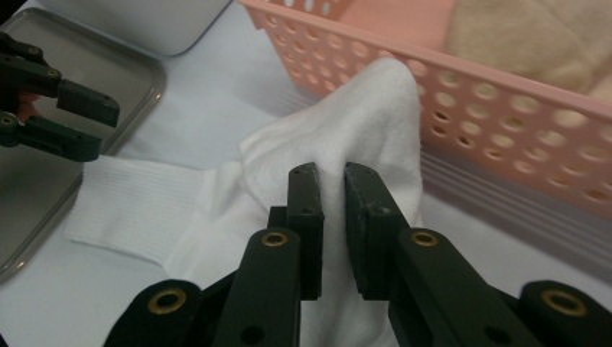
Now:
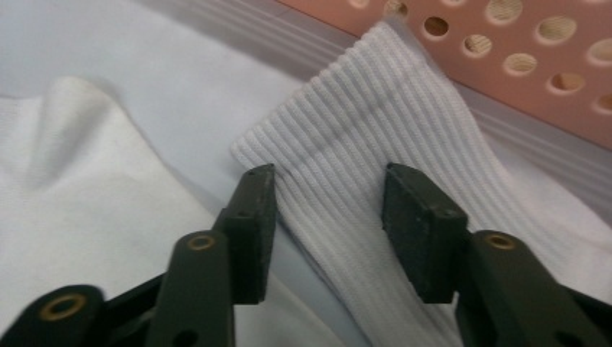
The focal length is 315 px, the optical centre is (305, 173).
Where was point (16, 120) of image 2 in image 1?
[202, 182]
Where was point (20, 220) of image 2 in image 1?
[205, 236]
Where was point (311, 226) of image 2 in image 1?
hidden
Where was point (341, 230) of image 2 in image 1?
hidden
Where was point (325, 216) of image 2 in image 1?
hidden
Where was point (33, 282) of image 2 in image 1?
[212, 269]
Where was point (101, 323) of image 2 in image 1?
on the gripper
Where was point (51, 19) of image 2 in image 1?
[218, 123]
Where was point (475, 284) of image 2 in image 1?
on the gripper
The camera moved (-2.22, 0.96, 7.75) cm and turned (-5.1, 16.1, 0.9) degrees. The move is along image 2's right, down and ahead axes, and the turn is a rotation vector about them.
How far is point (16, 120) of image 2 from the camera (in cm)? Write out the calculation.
In image 1: (202, 182)
Lens distortion: small
Without the rotation = (202, 182) rotated by (5.1, -16.1, -0.9) degrees = (91, 156)
Shift in x = 91 − 16 = 75 px
Pixels from centre = 91 − 305 = -214 px
Depth = (focal length × move right − pixels from centre × move ahead) / shift = (315 × (-2.22) − (-214) × 7.75) / 75 = (-699.3 − (-1658.5)) / 75 = 959.2 / 75 = 12.8 cm
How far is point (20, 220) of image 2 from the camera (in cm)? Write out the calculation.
In image 1: (205, 236)
Lens distortion: small
Without the rotation = (205, 236) rotated by (5.1, -16.1, -0.9) degrees = (98, 216)
Shift in x = 98 − 20 = 78 px
Pixels from centre = 98 − 305 = -207 px
Depth = (focal length × move right − pixels from centre × move ahead) / shift = (315 × (-2.22) − (-207) × 7.75) / 78 = (-699.3 − (-1604.25)) / 78 = 904.95 / 78 = 11.6 cm
